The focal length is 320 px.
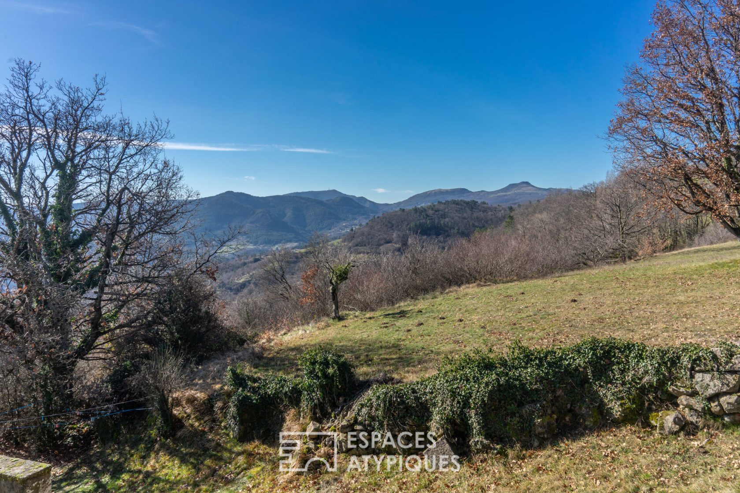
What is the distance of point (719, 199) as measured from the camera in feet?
36.7

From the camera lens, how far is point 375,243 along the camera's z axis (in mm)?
66625

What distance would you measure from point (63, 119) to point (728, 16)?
2333cm

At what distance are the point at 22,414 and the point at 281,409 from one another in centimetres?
715

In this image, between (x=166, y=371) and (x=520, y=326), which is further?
(x=520, y=326)

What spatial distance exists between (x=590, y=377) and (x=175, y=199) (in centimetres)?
1457

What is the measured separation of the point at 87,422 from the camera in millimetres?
9633

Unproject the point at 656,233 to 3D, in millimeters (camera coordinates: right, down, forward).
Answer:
(33775, -1477, 38000)

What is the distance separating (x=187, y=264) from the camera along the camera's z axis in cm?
1377

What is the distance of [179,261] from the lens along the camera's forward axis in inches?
524

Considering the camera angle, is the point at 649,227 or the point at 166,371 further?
the point at 649,227

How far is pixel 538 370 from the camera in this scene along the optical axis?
6.14m

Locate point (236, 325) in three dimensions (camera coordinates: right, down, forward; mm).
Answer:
(-8209, 4898, 19891)

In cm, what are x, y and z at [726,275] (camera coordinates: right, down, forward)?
(1499, 123, 1357)

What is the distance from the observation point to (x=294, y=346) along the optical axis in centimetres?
1450

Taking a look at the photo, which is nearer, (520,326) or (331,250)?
(520,326)

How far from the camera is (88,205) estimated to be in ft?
39.4

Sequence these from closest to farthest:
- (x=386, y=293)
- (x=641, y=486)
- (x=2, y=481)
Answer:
1. (x=2, y=481)
2. (x=641, y=486)
3. (x=386, y=293)

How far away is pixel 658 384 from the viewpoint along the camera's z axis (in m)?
5.53

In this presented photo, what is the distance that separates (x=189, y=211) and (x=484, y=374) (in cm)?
1268

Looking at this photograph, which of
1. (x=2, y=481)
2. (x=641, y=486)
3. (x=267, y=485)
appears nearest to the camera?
(x=2, y=481)

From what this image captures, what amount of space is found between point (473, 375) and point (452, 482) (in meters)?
1.82

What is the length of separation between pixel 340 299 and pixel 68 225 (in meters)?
20.1
